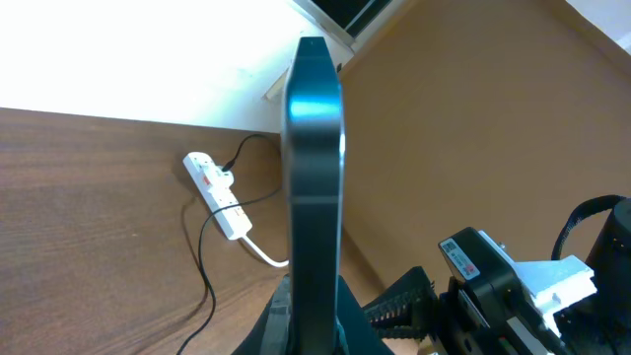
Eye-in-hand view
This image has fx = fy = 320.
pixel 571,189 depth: 0.718 meters
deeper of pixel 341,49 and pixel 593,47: pixel 341,49
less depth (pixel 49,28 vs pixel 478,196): pixel 49,28
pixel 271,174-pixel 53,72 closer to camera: pixel 53,72
